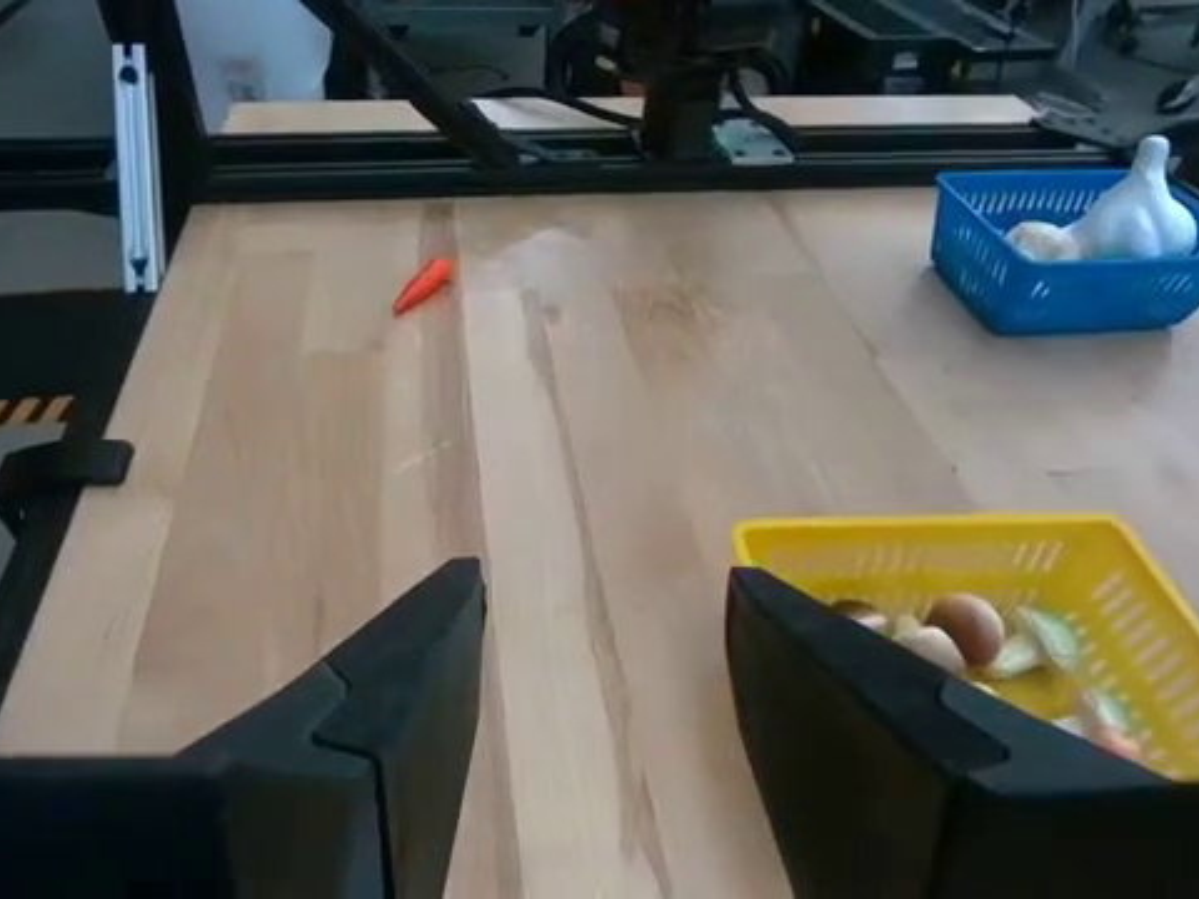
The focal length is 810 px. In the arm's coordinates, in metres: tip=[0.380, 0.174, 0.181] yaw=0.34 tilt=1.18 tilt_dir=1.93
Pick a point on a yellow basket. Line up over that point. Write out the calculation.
Yellow basket: pixel (1067, 565)
Spot straight below the gripper: below the picture
Offset right in the picture ~ 0.187 m
Offset up in the picture ~ 0.132 m
Picture right, in the arm's axes = (cos(yaw), sin(yaw)) = (cos(0.34), sin(0.34)) = (0.943, 0.333)
Picture up, in the arm's axes = (-sin(yaw), cos(yaw)) = (-0.333, 0.943)
Move = offset right * picture right + offset up * picture up = 0.187 * (0.943, 0.333) + 0.132 * (-0.333, 0.943) = (0.132, 0.187) m
Goal = tip + move = (0.380, 0.174) + (0.132, 0.187) = (0.512, 0.361) m
Length of the move = sqrt(0.132**2 + 0.187**2) = 0.229 m
Lined up before the move (within 0.02 m)? 0.229 >= 0.02, so no
